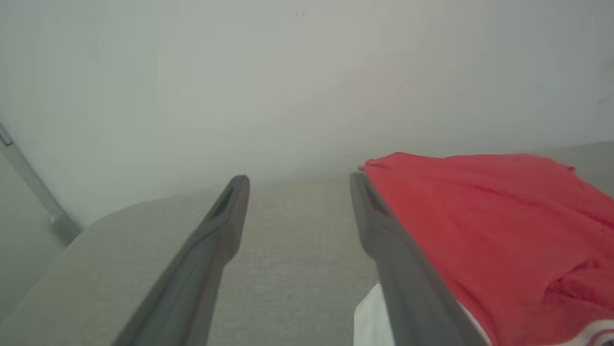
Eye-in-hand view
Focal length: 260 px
Of the garment @ (499, 234) and pixel (449, 164), the one nearer the lens is the garment @ (499, 234).
Of pixel (139, 152) and pixel (367, 295), the one nearer the lens is pixel (367, 295).
Of pixel (352, 293) and pixel (37, 20), the one nearer the lens is pixel (352, 293).
The estimated depth of pixel (327, 65) from the camera is 502 millimeters.
The estimated distance from pixel (352, 293) to the garment @ (499, 234) is 171 millimeters.
The 3D distance between pixel (139, 152) and pixel (449, 164) comes to 636 millimeters.
Pixel (401, 102) has a depth from the camera of 552 millimeters.
